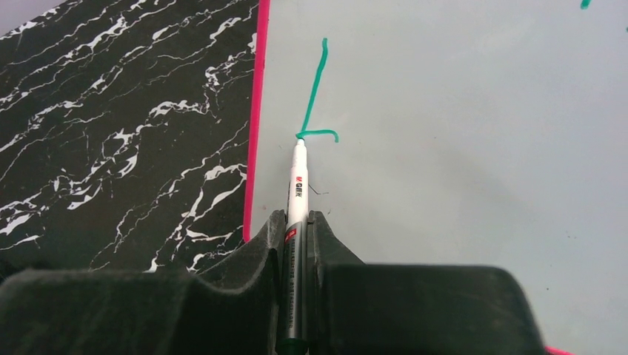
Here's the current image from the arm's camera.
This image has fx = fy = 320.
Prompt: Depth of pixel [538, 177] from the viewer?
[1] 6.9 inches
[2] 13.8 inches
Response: 1

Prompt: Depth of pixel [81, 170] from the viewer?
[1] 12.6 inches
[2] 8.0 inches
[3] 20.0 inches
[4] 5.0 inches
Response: 1

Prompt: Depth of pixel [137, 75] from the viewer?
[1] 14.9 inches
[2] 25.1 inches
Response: 1

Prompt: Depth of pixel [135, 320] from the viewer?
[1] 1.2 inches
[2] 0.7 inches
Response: 1

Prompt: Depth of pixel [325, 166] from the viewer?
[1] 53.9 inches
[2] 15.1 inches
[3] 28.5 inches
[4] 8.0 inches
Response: 4

